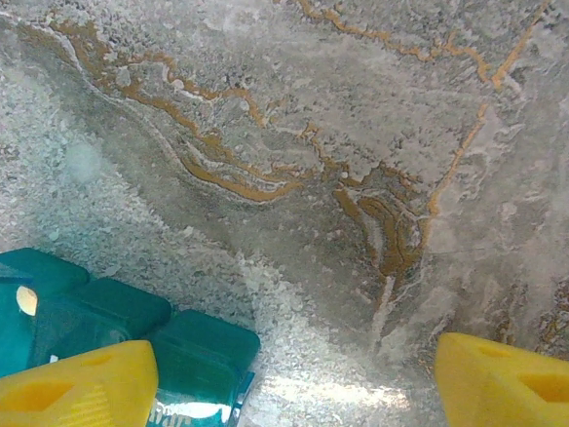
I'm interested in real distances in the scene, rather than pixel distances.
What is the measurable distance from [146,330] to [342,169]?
0.221 feet

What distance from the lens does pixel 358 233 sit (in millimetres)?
103

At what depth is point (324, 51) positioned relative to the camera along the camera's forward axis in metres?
0.097

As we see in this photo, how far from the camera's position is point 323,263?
106 millimetres

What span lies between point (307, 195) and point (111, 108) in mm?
63

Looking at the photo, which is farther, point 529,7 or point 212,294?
point 212,294

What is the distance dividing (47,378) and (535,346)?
113mm

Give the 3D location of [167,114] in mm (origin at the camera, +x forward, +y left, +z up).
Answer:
(109, 34, 28)

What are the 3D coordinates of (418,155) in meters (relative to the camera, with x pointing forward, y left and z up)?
(0.096, -0.034, 0.015)

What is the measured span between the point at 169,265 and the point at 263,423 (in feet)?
0.187

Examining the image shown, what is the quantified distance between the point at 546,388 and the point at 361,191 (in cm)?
5.7

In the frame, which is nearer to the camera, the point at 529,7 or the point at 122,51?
the point at 529,7

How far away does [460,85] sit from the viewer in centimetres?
9.2

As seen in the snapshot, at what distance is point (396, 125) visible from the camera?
9.6 centimetres

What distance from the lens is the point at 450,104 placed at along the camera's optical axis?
0.305 ft

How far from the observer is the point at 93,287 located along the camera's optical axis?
109 millimetres

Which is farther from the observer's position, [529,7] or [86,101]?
[86,101]

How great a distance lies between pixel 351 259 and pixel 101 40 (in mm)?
95

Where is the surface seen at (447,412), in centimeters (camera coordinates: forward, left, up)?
(8.8, -3.8, -4.7)

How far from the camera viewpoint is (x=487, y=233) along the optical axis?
3.77 inches

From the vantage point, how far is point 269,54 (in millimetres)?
100
